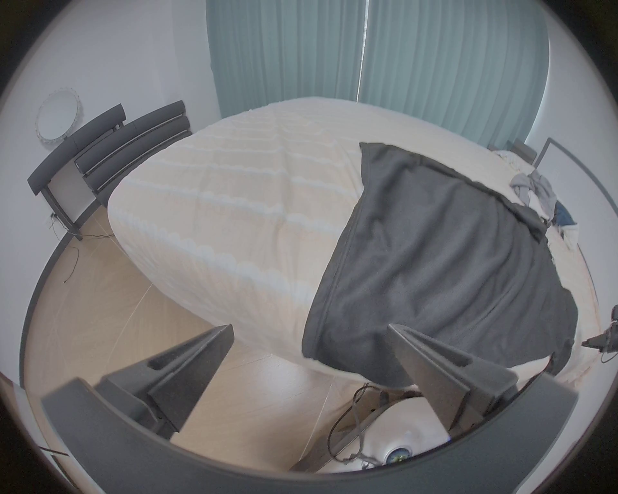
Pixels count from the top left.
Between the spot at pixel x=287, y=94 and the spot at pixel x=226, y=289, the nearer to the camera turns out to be the spot at pixel x=226, y=289.
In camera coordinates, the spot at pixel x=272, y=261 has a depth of fifteen centimetres.
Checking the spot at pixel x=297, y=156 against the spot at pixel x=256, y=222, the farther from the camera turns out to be the spot at pixel x=297, y=156.
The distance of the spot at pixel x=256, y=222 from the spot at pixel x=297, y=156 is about seventeen centimetres.
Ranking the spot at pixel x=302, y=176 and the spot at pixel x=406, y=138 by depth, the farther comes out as the spot at pixel x=406, y=138.
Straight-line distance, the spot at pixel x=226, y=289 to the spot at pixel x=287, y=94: one hundred ninety-five centimetres.
